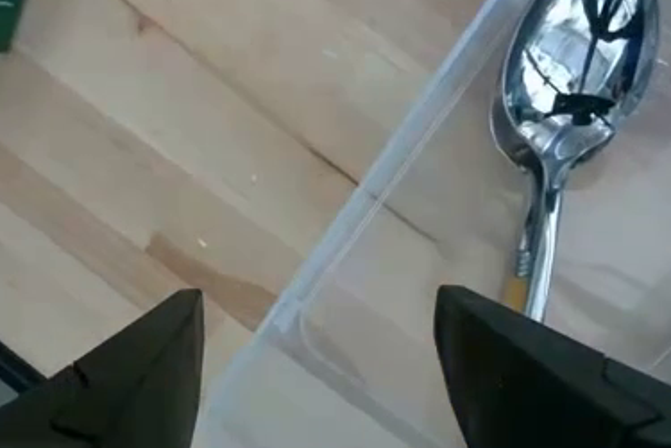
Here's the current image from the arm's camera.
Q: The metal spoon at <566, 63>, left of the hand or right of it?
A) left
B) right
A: B
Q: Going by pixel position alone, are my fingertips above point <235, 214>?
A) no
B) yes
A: A
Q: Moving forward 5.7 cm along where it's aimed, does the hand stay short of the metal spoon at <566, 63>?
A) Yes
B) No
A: A
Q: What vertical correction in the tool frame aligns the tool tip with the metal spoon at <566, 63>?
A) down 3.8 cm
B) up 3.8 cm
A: B
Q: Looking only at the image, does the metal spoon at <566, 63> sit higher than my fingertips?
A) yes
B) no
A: A
